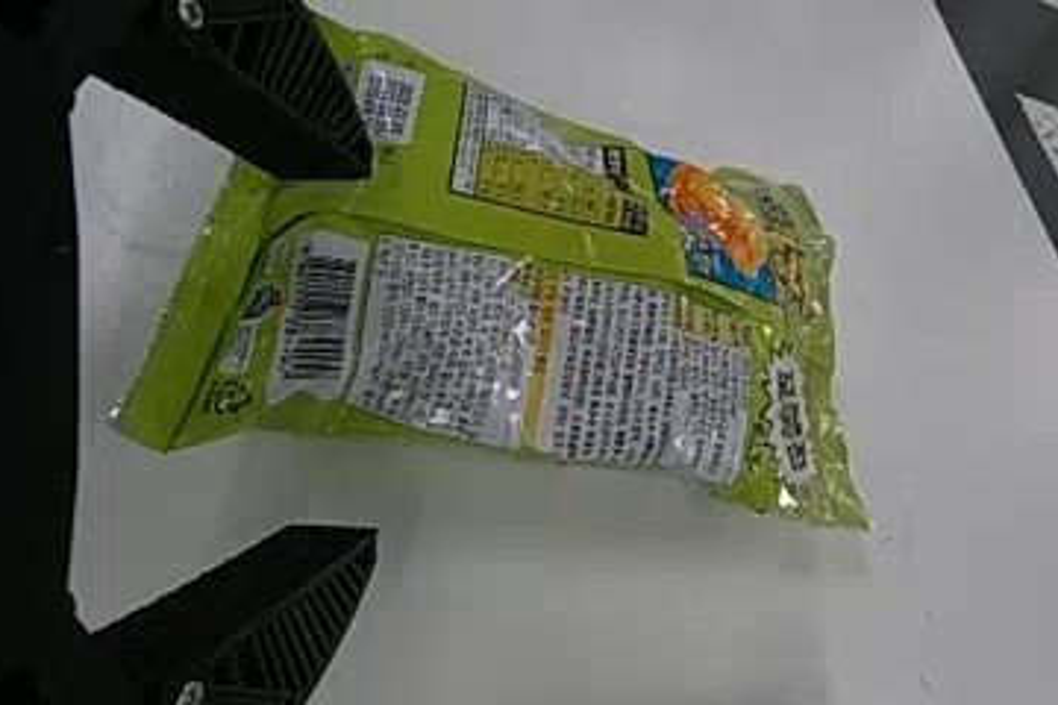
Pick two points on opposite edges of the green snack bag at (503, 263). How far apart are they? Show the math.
Physical span ≈ 22.8 cm
Edge pixels: (204, 229), (826, 300)
Span in the image = √((826 - 204)² + (300 - 229)²) = 626 px
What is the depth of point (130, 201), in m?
0.215
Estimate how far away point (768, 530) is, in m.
0.246
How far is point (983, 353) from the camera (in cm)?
34.6
